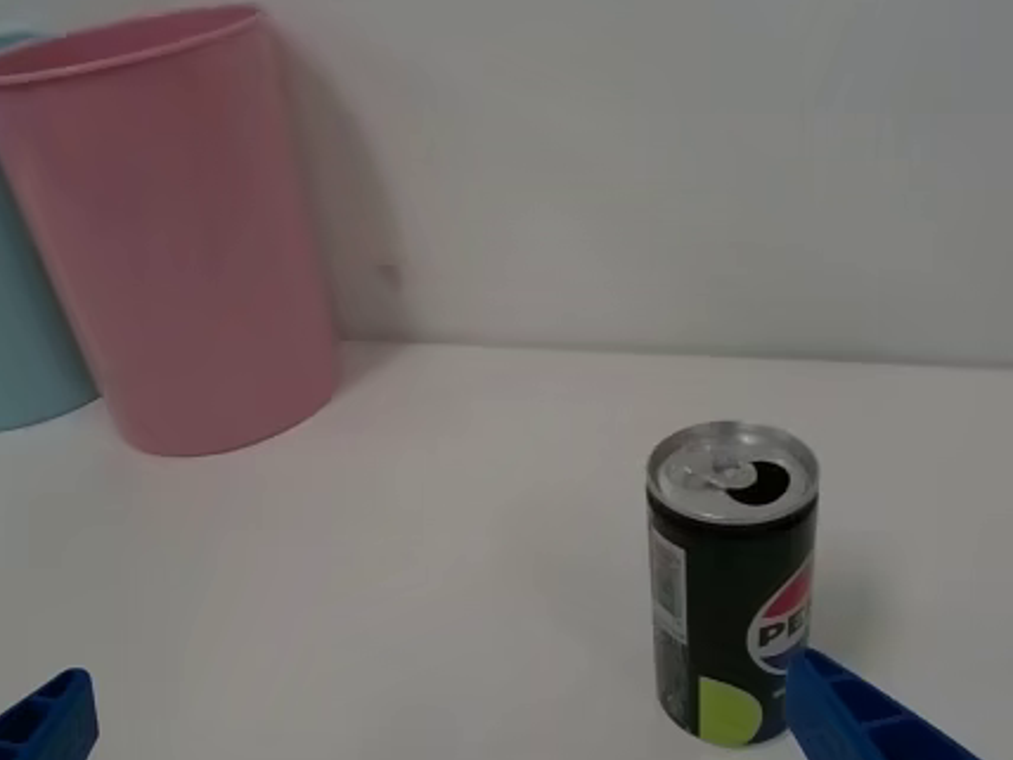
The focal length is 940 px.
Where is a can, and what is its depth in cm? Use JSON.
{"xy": [730, 583], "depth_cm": 28.1}
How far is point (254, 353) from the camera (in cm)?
52.2
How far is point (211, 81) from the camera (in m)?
0.453
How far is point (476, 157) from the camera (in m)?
0.541
